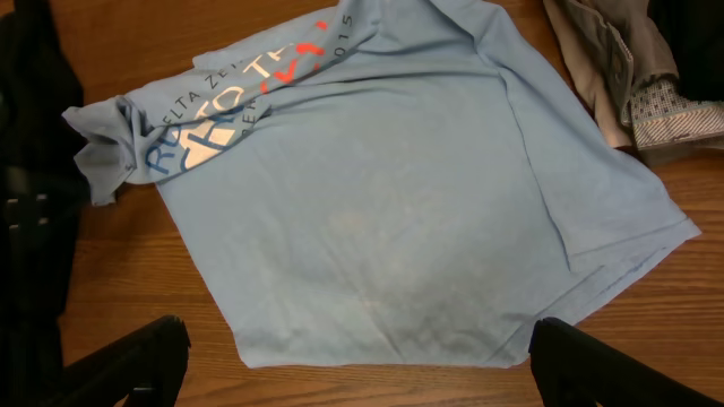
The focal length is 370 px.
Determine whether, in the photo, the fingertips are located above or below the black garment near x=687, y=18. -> below
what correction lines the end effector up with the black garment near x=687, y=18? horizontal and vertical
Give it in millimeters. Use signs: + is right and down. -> [216, -81]
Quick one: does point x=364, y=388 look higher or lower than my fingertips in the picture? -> lower
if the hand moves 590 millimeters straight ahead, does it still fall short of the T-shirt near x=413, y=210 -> no
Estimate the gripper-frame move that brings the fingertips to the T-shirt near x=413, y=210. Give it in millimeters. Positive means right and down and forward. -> [54, 93, 267]
